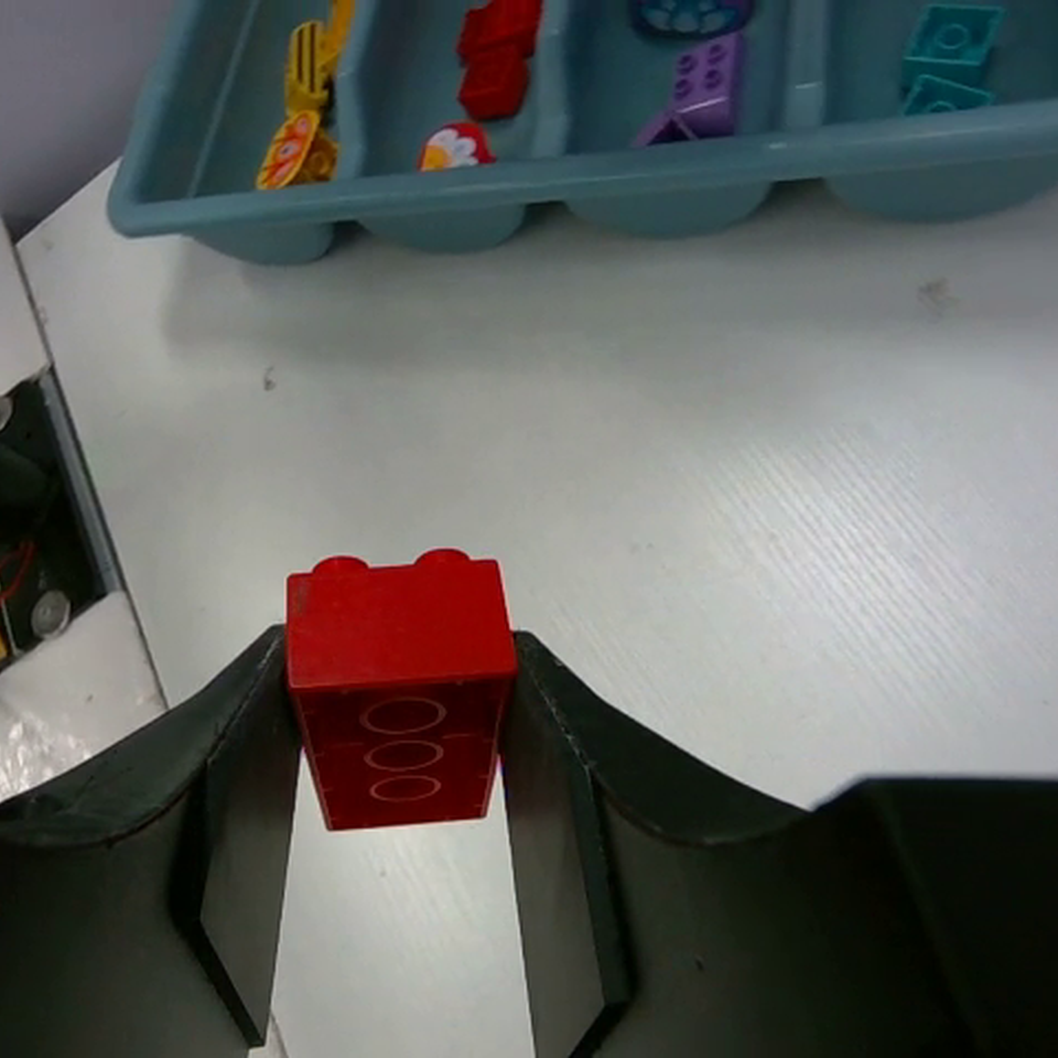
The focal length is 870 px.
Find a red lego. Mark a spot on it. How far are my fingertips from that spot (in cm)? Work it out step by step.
Where the fingertips would meet: at (400, 647), depth ~ 14.9 cm
Red lego: at (400, 651), depth ~ 12.1 cm
Ahead = object depth - fingertip depth = 12.1 - 14.9 = -2.8 cm
Right of the fingertips ~ 0.0 cm
Down from the fingertips ~ -0.3 cm
Total distance = sqrt(ahead**2 + right**2 + down**2) = sqrt((-2.8)**2 + 0.0**2 + (-0.3)**2) = 2.8 cm
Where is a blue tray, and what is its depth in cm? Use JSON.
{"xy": [821, 104], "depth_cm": 38.9}
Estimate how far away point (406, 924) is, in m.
0.394
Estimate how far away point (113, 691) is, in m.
0.506
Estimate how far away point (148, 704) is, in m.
0.492
